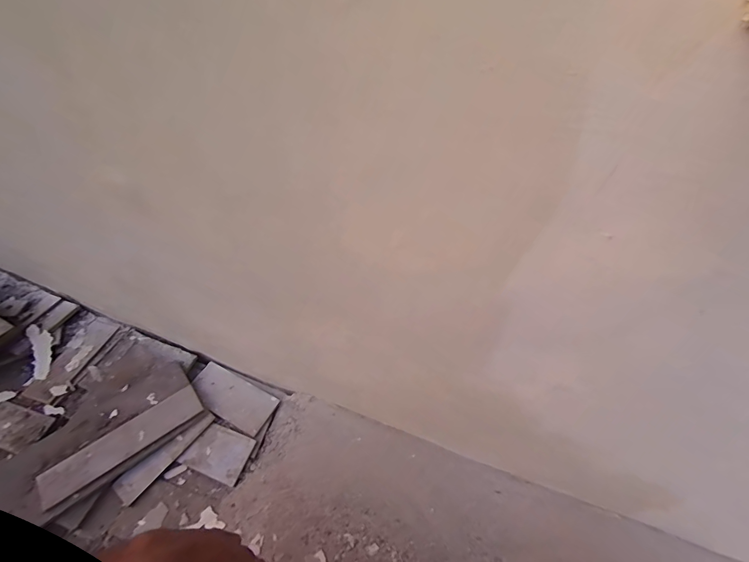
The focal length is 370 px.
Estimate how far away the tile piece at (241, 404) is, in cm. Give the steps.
Edges: (193, 379), (267, 421)
Physical size ≈ 18.1 cm
Apparent size = √((267 - 193)² + (421 - 379)²) = 85 px
Distance = focal length · physical size / apparent size = 370 · 18.1 / 85 = 78.8 cm
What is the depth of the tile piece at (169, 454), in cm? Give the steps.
Edges: (120, 501), (209, 412)
Physical size ≈ 24.4 cm
Apparent size = √((209 - 120)² + (501 - 412)²) = 126 px
Distance = focal length · physical size / apparent size = 370 · 24.4 / 126 = 71.7 cm
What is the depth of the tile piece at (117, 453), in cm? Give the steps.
Edges: (38, 495), (196, 394)
Physical size ≈ 35.8 cm
Apparent size = √((196 - 38)² + (495 - 394)²) = 188 px
Distance = focal length · physical size / apparent size = 370 · 35.8 / 188 = 70.5 cm
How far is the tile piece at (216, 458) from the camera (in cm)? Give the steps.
Edges: (184, 452), (239, 477)
Physical size ≈ 11.9 cm
Apparent size = √((239 - 184)² + (477 - 452)²) = 60 px
Distance = focal length · physical size / apparent size = 370 · 11.9 / 60 = 73.4 cm
